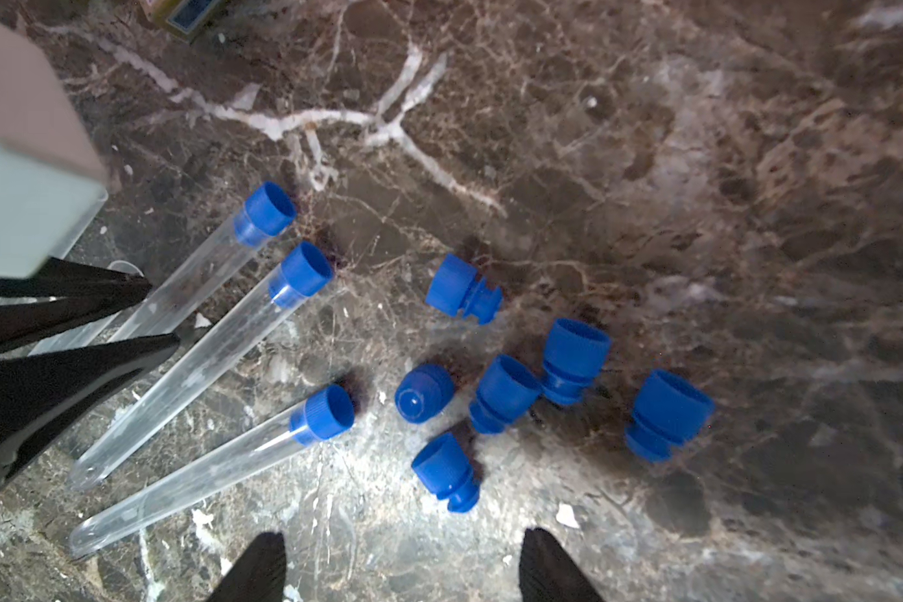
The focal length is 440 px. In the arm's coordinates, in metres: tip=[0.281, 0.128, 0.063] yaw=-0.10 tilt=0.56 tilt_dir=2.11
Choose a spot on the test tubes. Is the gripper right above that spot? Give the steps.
Test tubes: at (209, 354)
Going straight down, the gripper lands at: (443, 482)
Offset right in the image: about -0.095 m
Offset up in the image: about 0.031 m
Image right, in the arm's axes = (cos(yaw), sin(yaw)) = (cos(-0.10), sin(-0.10)) = (0.995, -0.100)
Image up, in the arm's axes = (-sin(yaw), cos(yaw)) = (0.100, 0.995)
Move = offset right * image right + offset up * image up = -0.095 * (0.995, -0.100) + 0.031 * (0.100, 0.995) = (-0.091, 0.040) m
Goal = tip + move = (0.281, 0.128) + (-0.091, 0.040) = (0.190, 0.168) m
Length of the move = sqrt((-0.091)^2 + 0.040^2) = 0.099 m
Lined up (within 0.02 m)? 0.099 >= 0.02, so no
